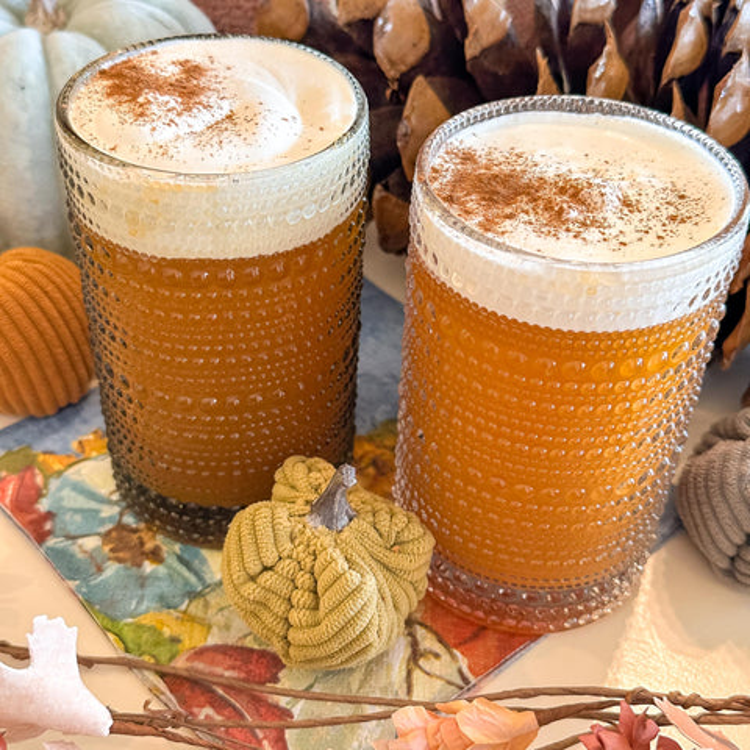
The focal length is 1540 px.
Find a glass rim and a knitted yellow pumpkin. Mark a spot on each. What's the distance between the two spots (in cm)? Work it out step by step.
Glass rim: at (205, 177), depth ≈ 37.7 cm
Knitted yellow pumpkin: at (325, 566), depth ≈ 39.2 cm
Offset in the image plane ≈ 10.1 cm
Depth offset = 39.2 - 37.7 = 1.5 cm
Total distance = sqrt(offset in the image plane^2 + depth offset^2) = sqrt(10.1^2 + 1.5^2) = 10.2 cm
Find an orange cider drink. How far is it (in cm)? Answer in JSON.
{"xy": [217, 263], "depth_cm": 39.3}
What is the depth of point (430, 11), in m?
0.472
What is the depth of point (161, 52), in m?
0.434
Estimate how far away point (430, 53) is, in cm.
47.7
